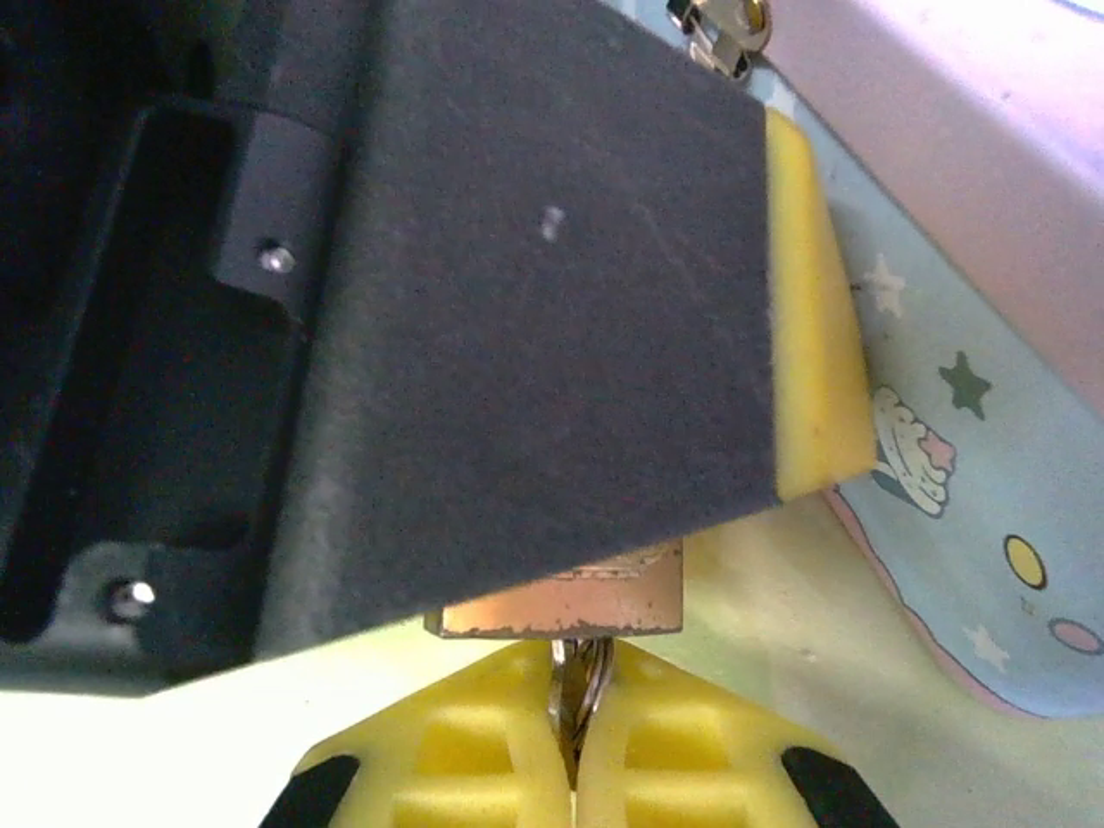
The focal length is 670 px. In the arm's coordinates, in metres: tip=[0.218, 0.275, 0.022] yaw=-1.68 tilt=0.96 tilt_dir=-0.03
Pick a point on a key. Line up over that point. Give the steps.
Key: at (580, 673)
Spot straight below the gripper: (569, 678)
Offset right in the picture ≈ 0.003 m
Offset up in the picture ≈ -0.002 m
Picture right, in the arm's axes = (cos(yaw), sin(yaw)) = (cos(-1.68), sin(-1.68)) = (-0.109, -0.994)
Picture up, in the arm's axes = (-sin(yaw), cos(yaw)) = (0.994, -0.109)
Move = offset right · picture right + offset up · picture up = 0.003 · (-0.109, -0.994) + (-0.002) · (0.994, -0.109) = (-0.002, -0.003) m
Goal = tip + move = (0.218, 0.275) + (-0.002, -0.003) = (0.216, 0.272) m
Length of the move = √((-0.002)² + (-0.003)²) = 0.004 m
Lined up to begin with (within 0.02 m)? 0.004 < 0.02, so yes
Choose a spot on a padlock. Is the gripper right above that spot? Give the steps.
Padlock: at (561, 604)
Spot straight below the gripper: (569, 678)
Offset right in the picture ≈ 0.004 m
Offset up in the picture ≈ 0.002 m
Picture right, in the arm's axes = (cos(yaw), sin(yaw)) = (cos(-1.68), sin(-1.68)) = (-0.109, -0.994)
Picture up, in the arm's axes = (-sin(yaw), cos(yaw)) = (0.994, -0.109)
Move = offset right · picture right + offset up · picture up = 0.004 · (-0.109, -0.994) + 0.002 · (0.994, -0.109) = (0.002, -0.004) m
Goal = tip + move = (0.218, 0.275) + (0.002, -0.004) = (0.220, 0.271) m
Length of the move = √(0.002² + (-0.004)²) = 0.004 m
Lined up (within 0.02 m)? 0.004 < 0.02, so yes
